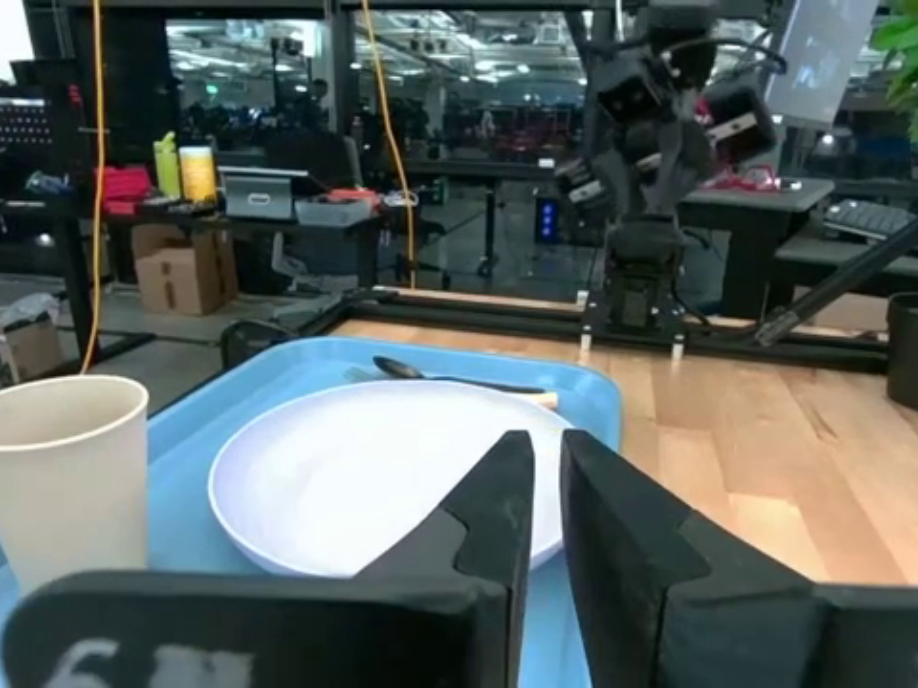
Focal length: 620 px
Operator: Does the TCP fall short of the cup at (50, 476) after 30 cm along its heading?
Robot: no
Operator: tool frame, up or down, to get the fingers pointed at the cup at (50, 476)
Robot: down
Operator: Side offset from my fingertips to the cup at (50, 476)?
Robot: 20.8 cm to the left
